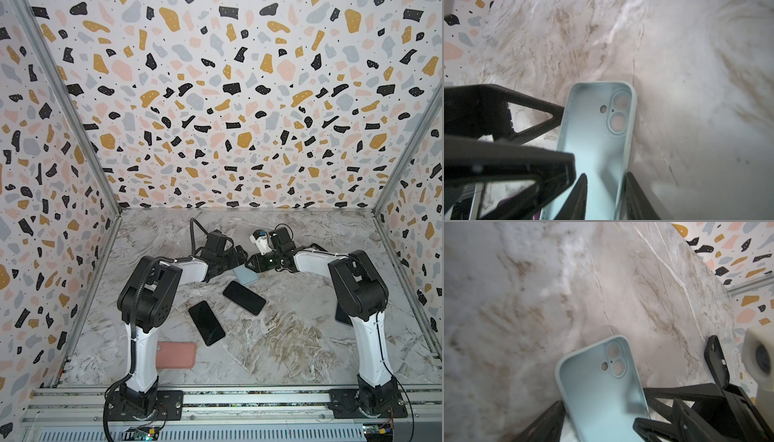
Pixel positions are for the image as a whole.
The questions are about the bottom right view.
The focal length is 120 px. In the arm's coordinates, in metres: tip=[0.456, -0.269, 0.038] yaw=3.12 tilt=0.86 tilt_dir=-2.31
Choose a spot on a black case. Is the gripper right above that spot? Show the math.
Black case: at (716, 361)
Where the gripper would land: (598, 399)
Error right in the image ≈ 0.331 m
Error up in the image ≈ 0.024 m
Image right, in the arm's axes = (cos(yaw), sin(yaw)) = (cos(3.12), sin(3.12)) = (-1.000, 0.022)
Image up, in the arm's axes = (-sin(yaw), cos(yaw)) = (-0.022, -1.000)
Move = error right × image right + error up × image up = 0.331 × (-1.000, 0.022) + 0.024 × (-0.022, -1.000) = (-0.332, -0.017) m
Goal = tip + move = (0.456, -0.269) + (-0.332, -0.017) = (0.124, -0.286) m
Distance to move = √((-0.332)² + (-0.017)²) = 0.332 m
Lined up (within 0.02 m)? 0.332 ≥ 0.02, so no
